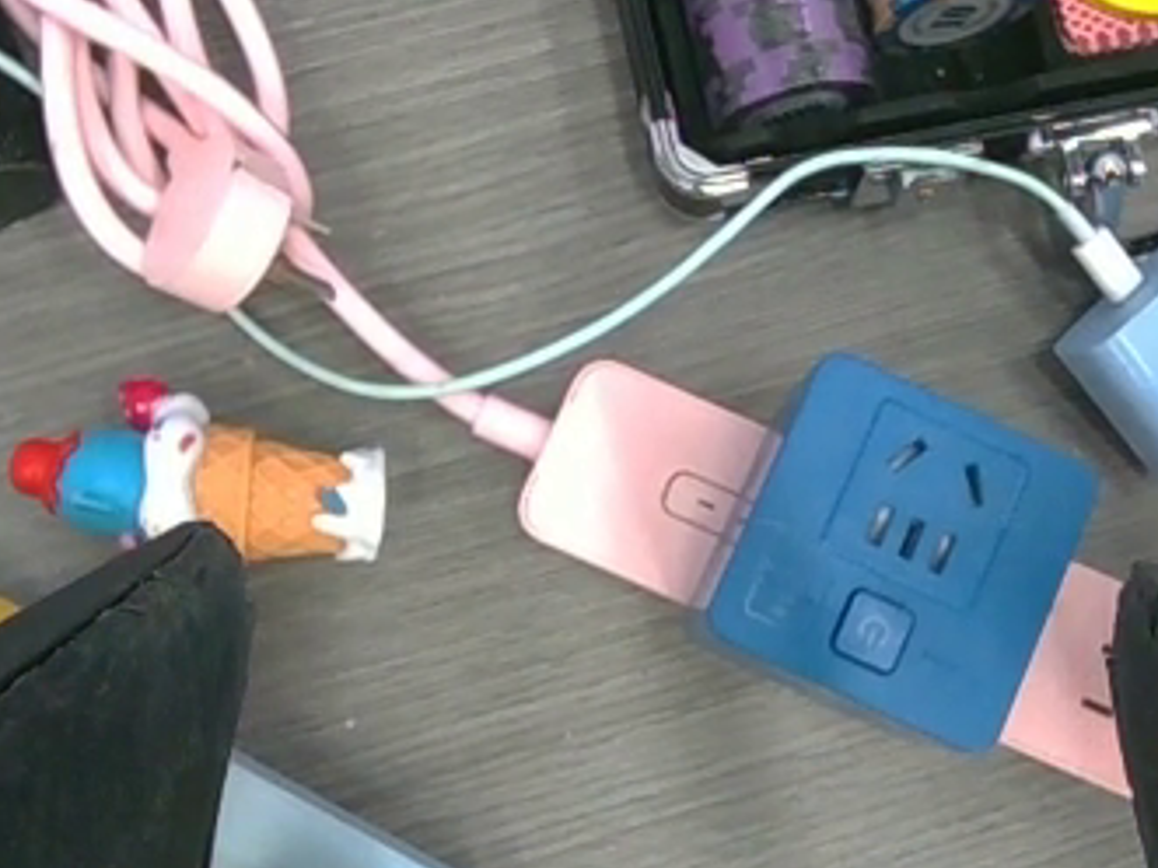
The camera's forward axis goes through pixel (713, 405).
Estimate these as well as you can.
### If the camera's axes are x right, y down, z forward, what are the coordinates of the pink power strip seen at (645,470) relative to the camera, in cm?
-1.5, 1.4, 33.9

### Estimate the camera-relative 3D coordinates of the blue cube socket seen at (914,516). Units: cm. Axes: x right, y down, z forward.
3.7, 2.0, 28.2

